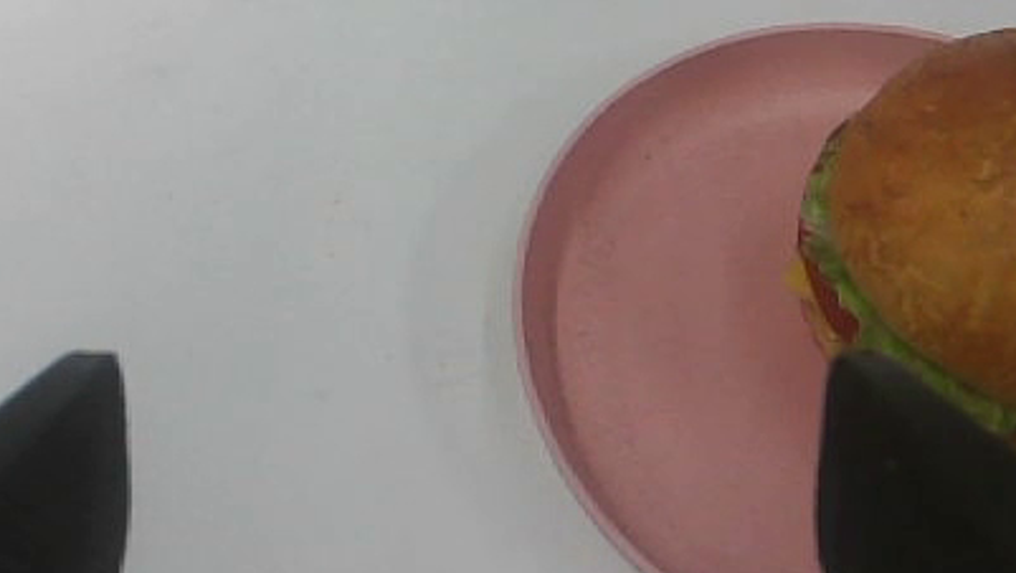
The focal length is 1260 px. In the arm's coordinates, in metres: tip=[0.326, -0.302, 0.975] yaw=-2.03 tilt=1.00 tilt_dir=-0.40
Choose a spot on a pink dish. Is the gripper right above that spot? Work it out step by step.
Pink dish: pixel (667, 315)
Spot straight below the gripper: below the picture
Error right in the picture ≈ 0.043 m
Error up in the picture ≈ 0.130 m
Picture right, in the arm's axes = (cos(yaw), sin(yaw)) = (cos(-2.03), sin(-2.03)) = (-0.443, -0.896)
Picture up, in the arm's axes = (-sin(yaw), cos(yaw)) = (0.896, -0.443)
Move = error right * picture right + error up * picture up = 0.043 * (-0.443, -0.896) + 0.130 * (0.896, -0.443) = (0.097, -0.096) m
Goal = tip + move = (0.326, -0.302) + (0.097, -0.096) = (0.423, -0.398) m
Length of the move = sqrt(0.097^2 + (-0.096)^2) = 0.136 m
Lined up (within 0.02 m)? 0.136 >= 0.02, so no
